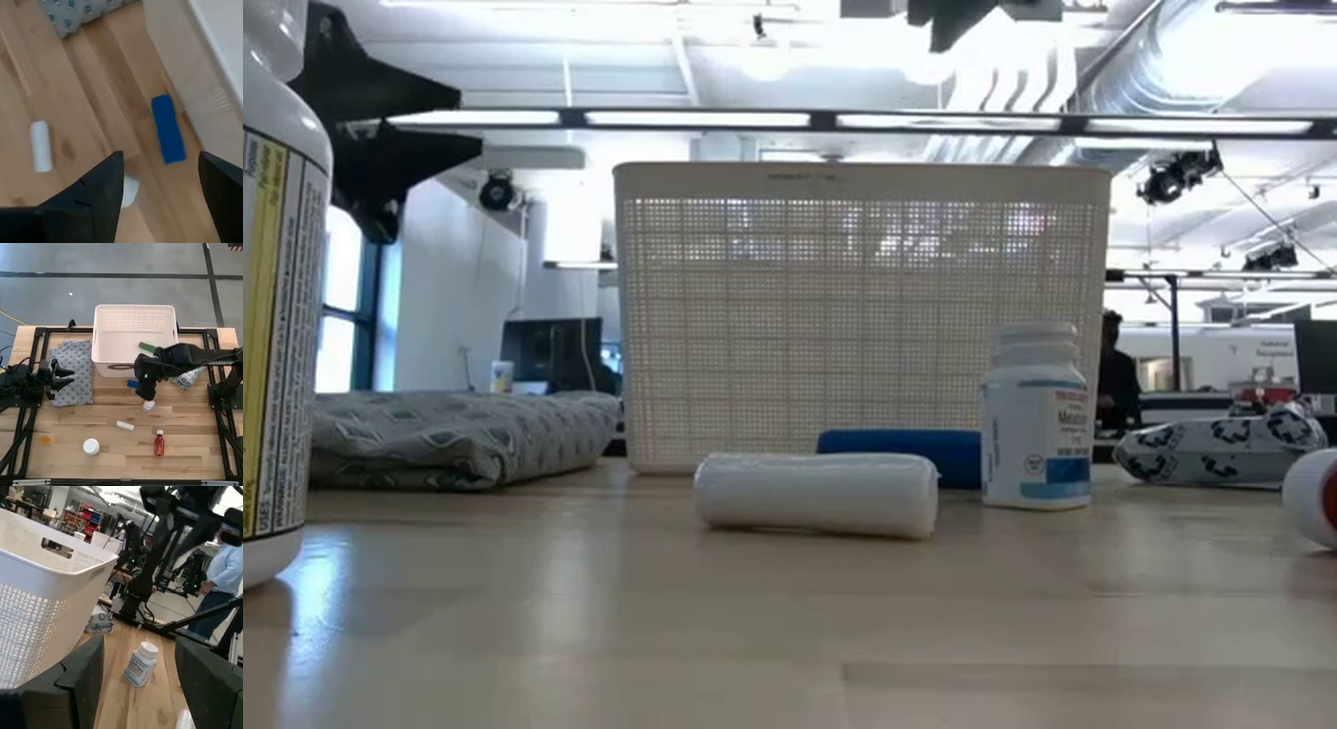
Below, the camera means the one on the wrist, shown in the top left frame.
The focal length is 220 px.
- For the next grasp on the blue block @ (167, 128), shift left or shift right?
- To line up with the blue block @ (167, 128), the gripper must shift right.
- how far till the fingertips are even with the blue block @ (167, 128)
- Measured along the approach axis, the fingertips are short of the blue block @ (167, 128) by 22.4cm.
